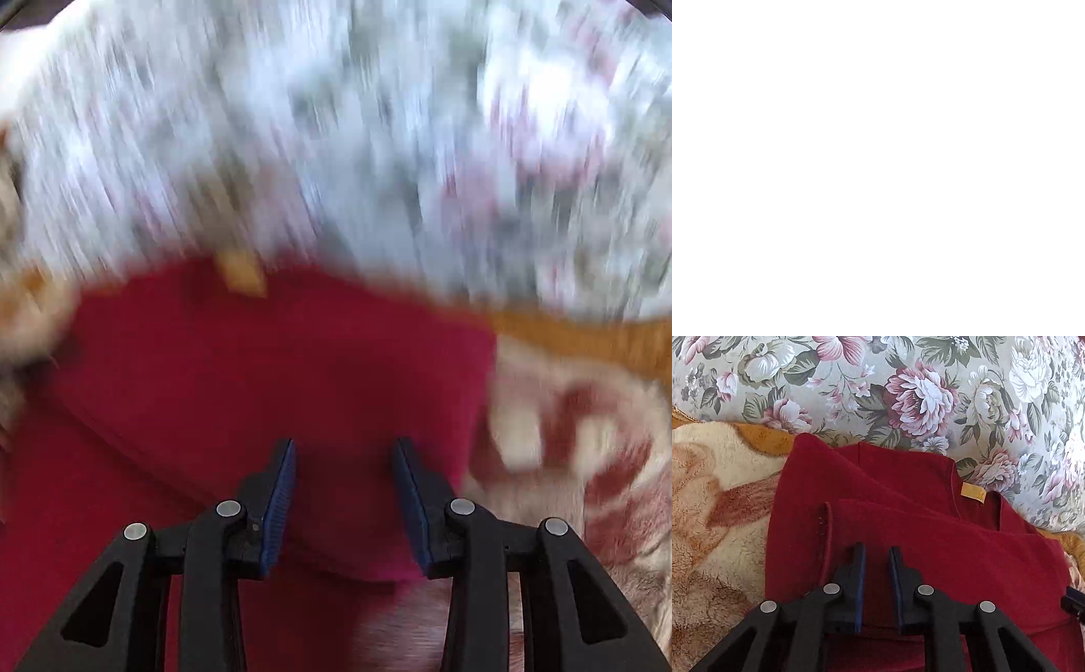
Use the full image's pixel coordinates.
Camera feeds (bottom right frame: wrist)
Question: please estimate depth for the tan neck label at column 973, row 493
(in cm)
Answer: 23.9 centimetres.

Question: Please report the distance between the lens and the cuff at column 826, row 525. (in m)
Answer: 0.109 metres.

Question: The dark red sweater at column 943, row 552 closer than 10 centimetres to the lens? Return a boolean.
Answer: False

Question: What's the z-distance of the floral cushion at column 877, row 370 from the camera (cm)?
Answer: 17.7 centimetres.

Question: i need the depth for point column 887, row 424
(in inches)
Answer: 8.1 inches.

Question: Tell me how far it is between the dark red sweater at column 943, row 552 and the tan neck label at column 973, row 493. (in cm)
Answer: 13.8 centimetres.

